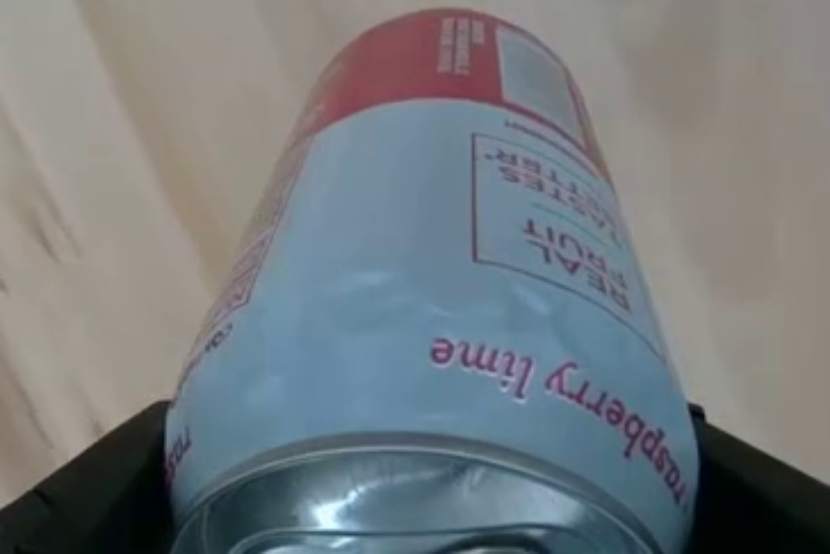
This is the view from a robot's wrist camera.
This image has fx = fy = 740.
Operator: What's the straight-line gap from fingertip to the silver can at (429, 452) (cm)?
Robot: 4.2 centimetres.
